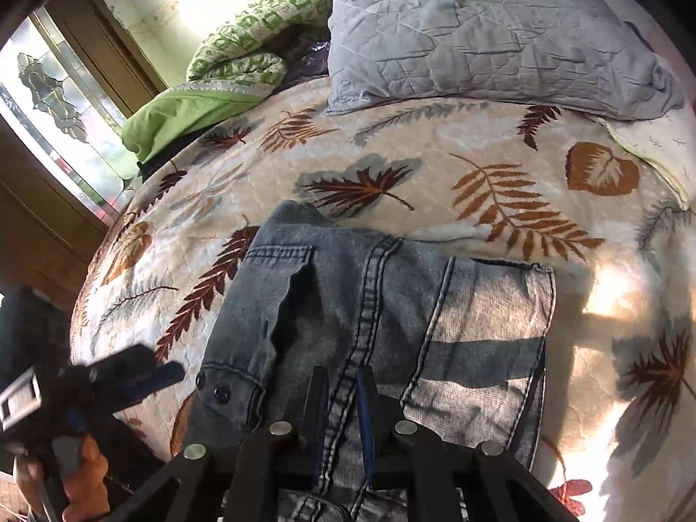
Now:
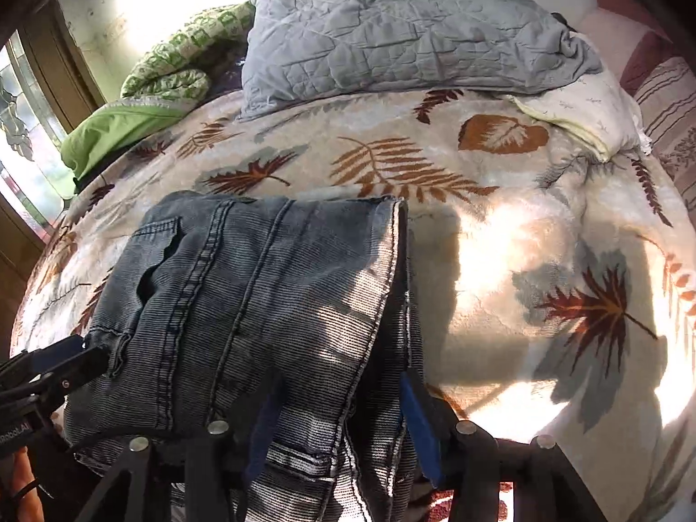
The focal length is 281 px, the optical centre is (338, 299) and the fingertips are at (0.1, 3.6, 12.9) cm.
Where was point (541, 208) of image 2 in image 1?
[641, 279]
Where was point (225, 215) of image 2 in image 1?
[382, 269]
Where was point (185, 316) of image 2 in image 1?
[354, 389]
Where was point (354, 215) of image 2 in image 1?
[514, 284]
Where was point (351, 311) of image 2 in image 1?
[509, 386]
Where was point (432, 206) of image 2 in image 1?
[556, 262]
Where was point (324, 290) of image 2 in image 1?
[490, 367]
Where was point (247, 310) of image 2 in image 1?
[418, 383]
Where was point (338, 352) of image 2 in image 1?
[495, 423]
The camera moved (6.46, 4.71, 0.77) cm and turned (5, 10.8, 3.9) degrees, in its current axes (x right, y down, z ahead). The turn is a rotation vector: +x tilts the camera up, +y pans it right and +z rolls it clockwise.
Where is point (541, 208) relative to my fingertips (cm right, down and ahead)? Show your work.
In image 1: (641, 279)
Lens distortion: large, but it mostly cancels out here
Without the rotation = (641, 279) rotated by (-5, -10.8, -3.9) degrees = (543, 289)
Parallax in y = 289 - 208 = 81 px
Pixels from centre = 289 - 299 = -10 px
Depth = (focal length * move down - pixels from centre * move ahead) / parallax = (281 * 4.71 - (-10) * 0.77) / 81 = (1323.51 - (-7.7)) / 81 = 1331.21 / 81 = 16.4 cm
Right of the camera ≈ 15.4 cm
Down from the camera ≈ -6.9 cm
Offset = (right, down, depth) - fingertips = (15.4, -6.9, 16.4) - (0.1, 3.6, 12.9) = (15.3, -10.5, 3.5) cm
If I closed now, would that point be between the fingertips? no
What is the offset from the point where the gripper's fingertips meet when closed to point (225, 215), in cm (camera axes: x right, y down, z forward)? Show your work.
In image 1: (382, 269)
Lens distortion: too large to triangulate
Estimated depth ≈ 16.1 cm
Right of the camera ≈ -7.1 cm
Down from the camera ≈ -5.3 cm
Offset = (right, down, depth) - fingertips = (-7.1, -5.3, 16.1) - (0.1, 3.6, 12.9) = (-7.2, -8.9, 3.2) cm
If I closed now, would that point be between the fingertips? no
